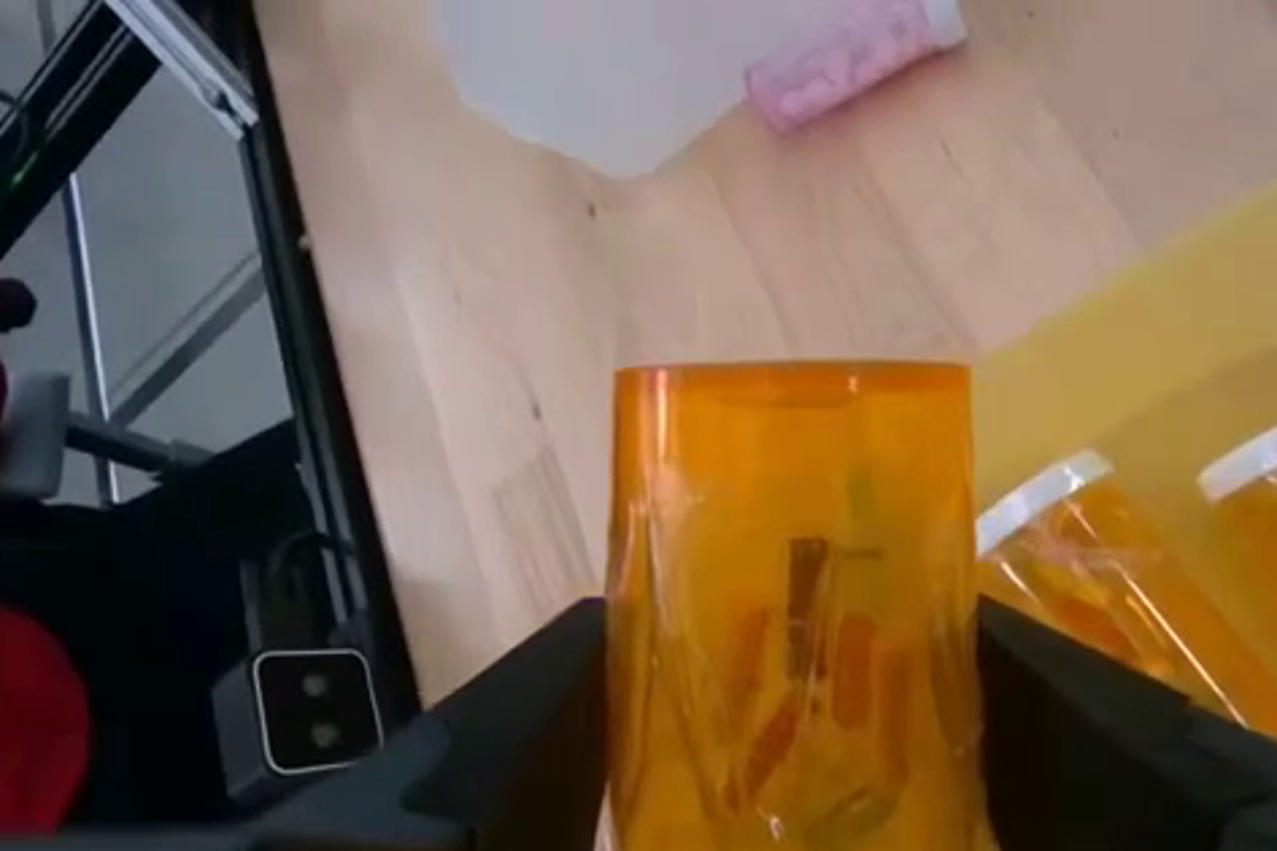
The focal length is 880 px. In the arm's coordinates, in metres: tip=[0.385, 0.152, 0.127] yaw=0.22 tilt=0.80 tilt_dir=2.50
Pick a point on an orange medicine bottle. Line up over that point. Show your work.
Orange medicine bottle: pixel (789, 636)
Spot straight below the gripper: (801, 638)
Offset right in the picture ≈ 0.011 m
Offset up in the picture ≈ 0.000 m
Picture right, in the arm's axes = (cos(yaw), sin(yaw)) = (cos(0.22), sin(0.22)) = (0.976, 0.218)
Picture up, in the arm's axes = (-sin(yaw), cos(yaw)) = (-0.218, 0.976)
Move = offset right × picture right + offset up × picture up = 0.011 × (0.976, 0.218) + 0.000 × (-0.218, 0.976) = (0.011, 0.002) m
Target = tip + move = (0.385, 0.152) + (0.011, 0.002) = (0.396, 0.154) m
Length of the move = √(0.011² + 0.002²) = 0.011 m
Lined up before moving (within 0.02 m)? 0.011 < 0.02, so yes
